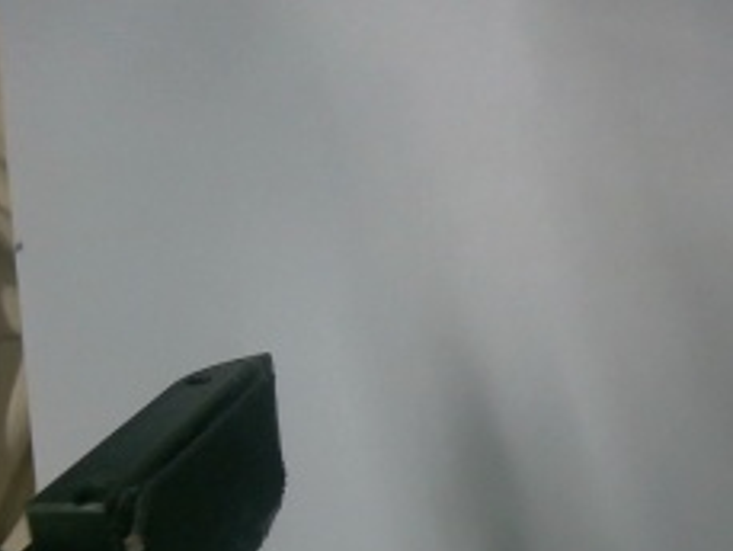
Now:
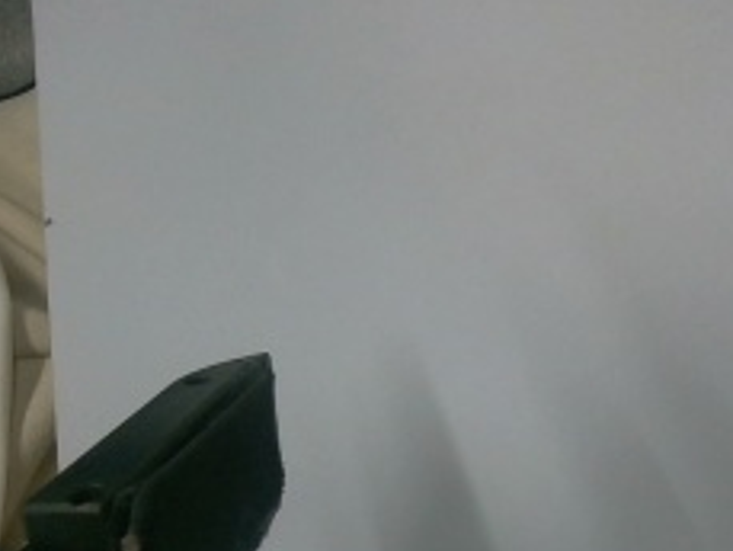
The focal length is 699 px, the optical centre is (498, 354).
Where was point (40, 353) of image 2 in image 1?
[16, 335]
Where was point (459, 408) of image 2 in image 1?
[414, 517]
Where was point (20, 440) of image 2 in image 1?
[5, 433]
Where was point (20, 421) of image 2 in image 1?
[4, 412]
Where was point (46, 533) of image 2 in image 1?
on the gripper
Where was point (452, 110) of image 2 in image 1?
[439, 168]
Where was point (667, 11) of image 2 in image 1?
[679, 67]
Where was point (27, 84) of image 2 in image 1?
out of view
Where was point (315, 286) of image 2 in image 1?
[287, 366]
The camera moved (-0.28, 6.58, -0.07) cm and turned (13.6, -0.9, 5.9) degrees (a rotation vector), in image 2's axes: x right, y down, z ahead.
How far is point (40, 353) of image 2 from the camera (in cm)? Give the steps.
Same point in image 1: (16, 335)
Lens distortion: small
With the camera's turn undone = (16, 335) rotated by (-13.6, 0.9, -5.9) degrees = (27, 553)
Disparity in y = 553 - 353 = 200 px
Pixels from centre = 553 - 354 = 199 px
Depth = (focal length × move down - pixels from centre × move ahead) / disparity = (699 × 6.58 - 199 × (-0.07)) / 200 = (4599.42 - (-13.93)) / 200 = 4613.35 / 200 = 23.1 cm
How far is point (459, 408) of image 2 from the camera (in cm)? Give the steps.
Same point in image 1: (414, 517)
Lens distortion: small
With the camera's turn undone = (414, 517) rotated by (-13.6, 0.9, -5.9) degrees = (446, 714)
Disparity in y = 714 - 408 = 306 px
Pixels from centre = 714 - 354 = 360 px
Depth = (focal length × move down - pixels from centre × move ahead) / disparity = (699 × 6.58 - 360 × (-0.07)) / 306 = (4599.42 - (-25.2)) / 306 = 4624.62 / 306 = 15.1 cm
